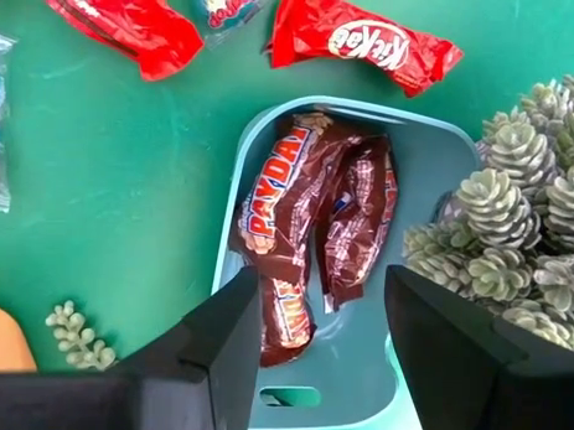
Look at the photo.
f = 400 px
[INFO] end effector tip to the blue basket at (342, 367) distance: 0.141 m
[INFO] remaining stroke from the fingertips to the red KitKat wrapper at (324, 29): 0.091 m
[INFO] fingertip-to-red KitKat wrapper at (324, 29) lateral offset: 0.006 m right
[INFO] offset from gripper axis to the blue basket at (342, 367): 0.023 m right and 0.104 m down
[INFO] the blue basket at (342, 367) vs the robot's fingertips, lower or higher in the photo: lower
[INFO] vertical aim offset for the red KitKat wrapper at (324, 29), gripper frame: 0.072 m up
